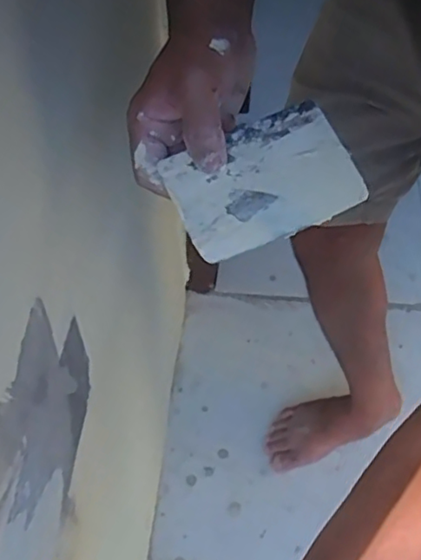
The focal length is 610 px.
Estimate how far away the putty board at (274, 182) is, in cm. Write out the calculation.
Edges: (181, 221), (345, 148)
True size ≈ 11.8 cm
Size in the image = √((345 − 181)² + (221 − 148)²) = 180 px
Distance = focal length × true size ÷ size in the image = 610 × 11.8 ÷ 180 = 40.0 cm
